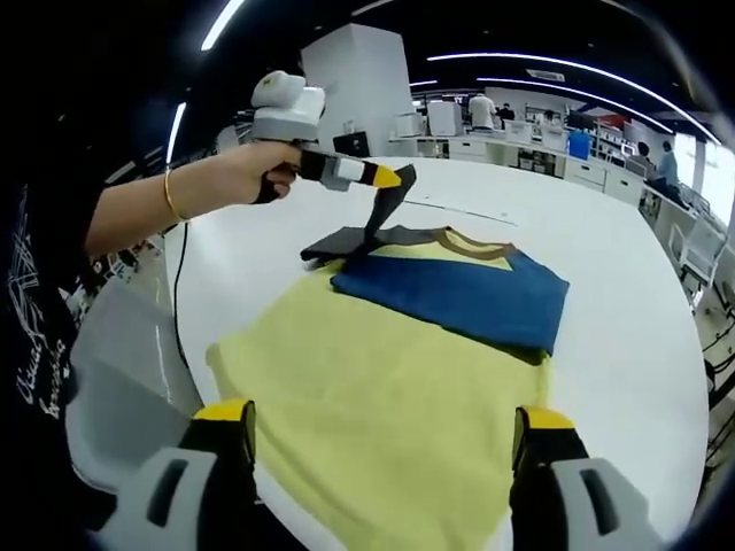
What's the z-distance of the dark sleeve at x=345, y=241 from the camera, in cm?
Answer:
42.9 cm.
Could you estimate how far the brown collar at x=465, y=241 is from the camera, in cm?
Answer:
Depth: 37.6 cm.
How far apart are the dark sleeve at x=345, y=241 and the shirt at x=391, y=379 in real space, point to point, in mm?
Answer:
Close to 282 mm.
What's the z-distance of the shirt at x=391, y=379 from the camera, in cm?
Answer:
Around 22.0 cm.
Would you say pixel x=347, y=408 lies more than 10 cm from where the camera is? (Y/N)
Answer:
Y.
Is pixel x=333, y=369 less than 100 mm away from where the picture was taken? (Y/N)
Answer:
N.
